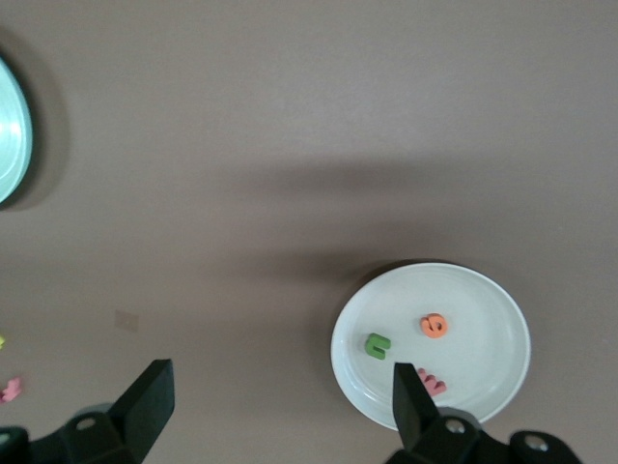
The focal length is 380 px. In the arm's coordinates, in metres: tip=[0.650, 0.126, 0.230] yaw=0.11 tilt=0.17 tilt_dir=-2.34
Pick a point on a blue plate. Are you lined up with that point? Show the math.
Blue plate: at (15, 123)
Spot straight below the gripper: (327, 241)
Error right in the image ~ -0.326 m
Error up in the image ~ 0.126 m
Image right, in the arm's axes = (cos(yaw), sin(yaw)) = (cos(0.11), sin(0.11)) = (0.994, 0.110)
Image up, in the arm's axes = (-sin(yaw), cos(yaw)) = (-0.110, 0.994)
Move = error right * image right + error up * image up = -0.326 * (0.994, 0.110) + 0.126 * (-0.110, 0.994) = (-0.338, 0.089) m
New position = tip + move = (0.650, 0.126) + (-0.338, 0.089) = (0.312, 0.215) m
Length of the move = sqrt((-0.338)**2 + 0.089**2) = 0.350 m
Lined up (within 0.02 m)? 0.350 >= 0.02, so no
